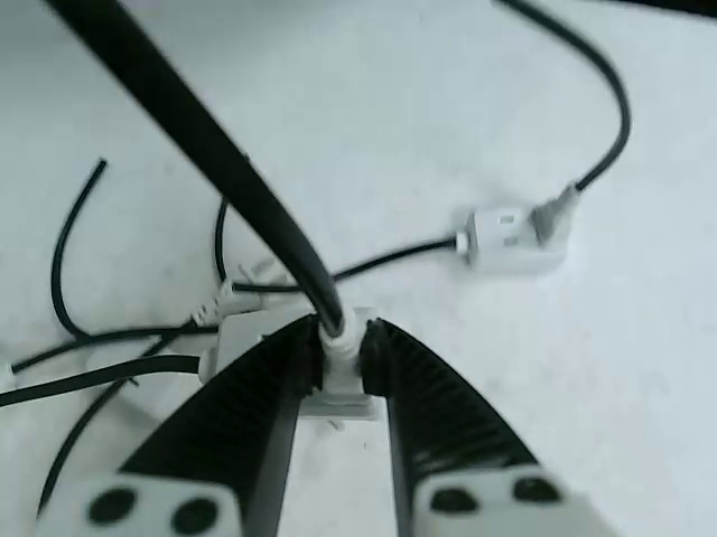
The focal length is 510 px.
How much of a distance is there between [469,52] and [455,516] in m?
0.313

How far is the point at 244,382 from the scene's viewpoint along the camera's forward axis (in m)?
0.105

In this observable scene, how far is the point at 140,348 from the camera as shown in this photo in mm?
284

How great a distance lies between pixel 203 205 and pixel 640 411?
0.858ft

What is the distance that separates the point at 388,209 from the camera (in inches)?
11.59

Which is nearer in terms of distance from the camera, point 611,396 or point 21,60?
point 611,396

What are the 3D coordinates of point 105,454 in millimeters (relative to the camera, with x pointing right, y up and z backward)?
(-126, -99, -262)

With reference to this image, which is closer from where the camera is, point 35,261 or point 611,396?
point 611,396

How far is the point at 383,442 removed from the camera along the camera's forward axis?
0.797ft

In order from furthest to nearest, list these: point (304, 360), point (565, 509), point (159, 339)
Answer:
point (159, 339) > point (304, 360) > point (565, 509)

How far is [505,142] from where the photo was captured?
30.2 centimetres

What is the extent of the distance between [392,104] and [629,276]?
0.169m

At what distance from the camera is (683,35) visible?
31.4 centimetres

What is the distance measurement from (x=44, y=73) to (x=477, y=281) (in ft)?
1.123

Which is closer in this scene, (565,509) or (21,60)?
(565,509)

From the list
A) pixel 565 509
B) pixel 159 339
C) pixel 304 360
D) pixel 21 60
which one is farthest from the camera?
pixel 21 60

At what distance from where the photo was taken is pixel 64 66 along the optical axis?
0.372m

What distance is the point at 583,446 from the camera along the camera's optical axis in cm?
23.6

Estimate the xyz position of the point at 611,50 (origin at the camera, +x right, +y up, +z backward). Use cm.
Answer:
(16.0, 13.0, -31.5)

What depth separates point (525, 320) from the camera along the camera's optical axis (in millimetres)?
259

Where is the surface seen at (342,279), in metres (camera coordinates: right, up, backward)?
(-0.005, -0.010, -0.278)

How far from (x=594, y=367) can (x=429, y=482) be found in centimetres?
20.0

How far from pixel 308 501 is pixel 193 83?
27.4 cm
